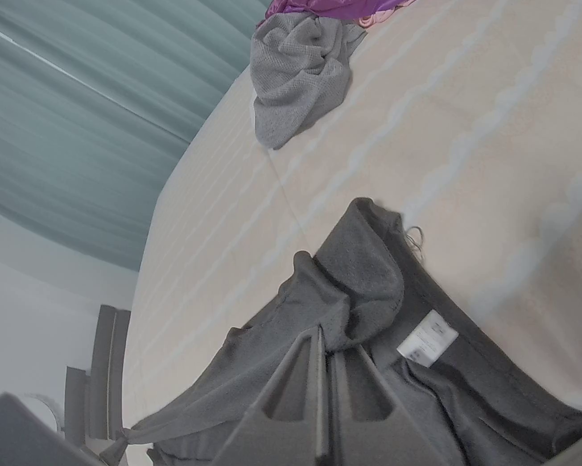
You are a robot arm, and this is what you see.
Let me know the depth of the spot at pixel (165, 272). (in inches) That's 22.2 in.
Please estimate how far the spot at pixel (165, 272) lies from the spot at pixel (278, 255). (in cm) Somewhere around 46.1 cm.
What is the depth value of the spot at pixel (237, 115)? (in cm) Approximately 59.0 cm.
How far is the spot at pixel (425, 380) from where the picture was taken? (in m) The spot at pixel (425, 380) sits about 0.096 m away.
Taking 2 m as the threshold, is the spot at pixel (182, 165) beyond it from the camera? No
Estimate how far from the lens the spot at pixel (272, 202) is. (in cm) 28.1 cm or so.
